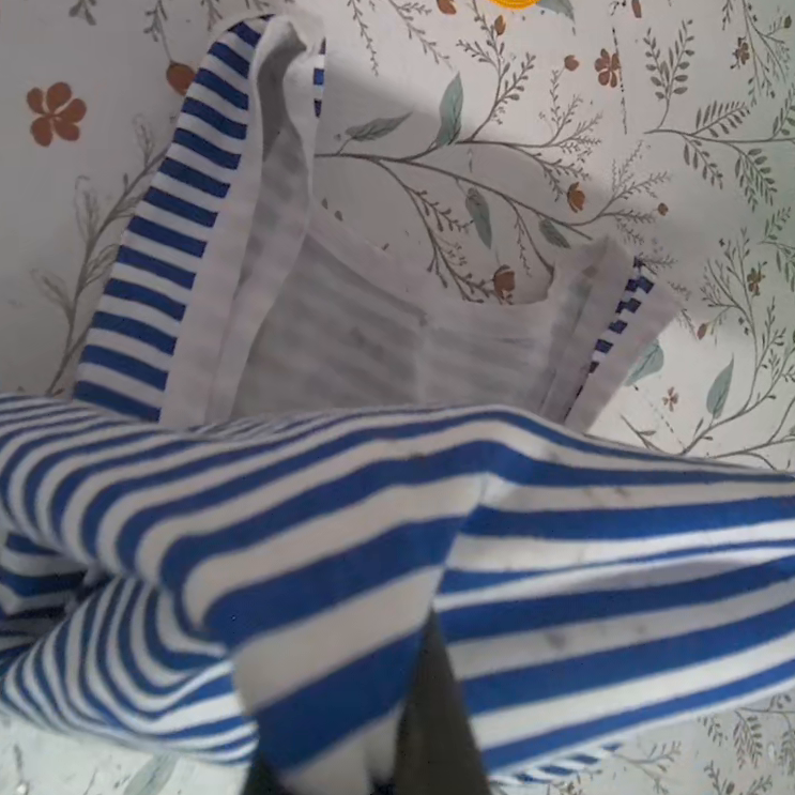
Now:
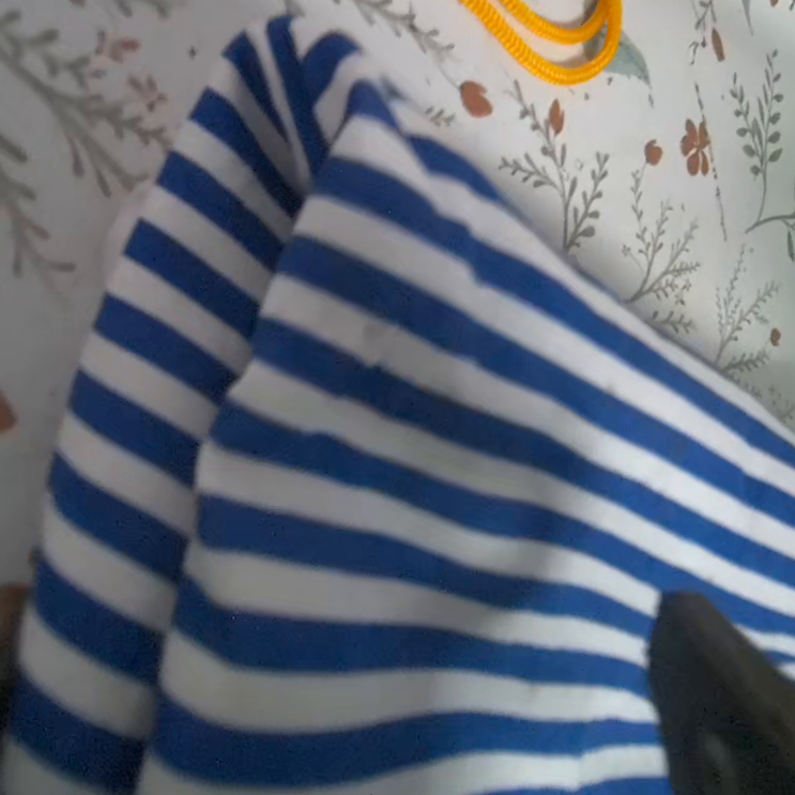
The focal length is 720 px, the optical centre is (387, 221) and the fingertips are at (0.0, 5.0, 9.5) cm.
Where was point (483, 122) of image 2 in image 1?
[448, 18]
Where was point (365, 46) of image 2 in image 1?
out of view
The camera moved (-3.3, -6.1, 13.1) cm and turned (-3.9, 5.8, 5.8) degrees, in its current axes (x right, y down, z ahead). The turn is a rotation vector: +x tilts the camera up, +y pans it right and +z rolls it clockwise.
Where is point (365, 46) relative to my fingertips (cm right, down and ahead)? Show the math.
Same point in image 1: out of view, so can't triangulate
Depth: about 12.8 cm
Right of the camera: about -0.4 cm
Down from the camera: about -2.9 cm
Offset = (right, down, depth) - fingertips = (-0.4, -2.9, 12.8) - (0.0, 5.0, 9.5) = (-0.4, -7.9, 3.3) cm
Between the fingers? no
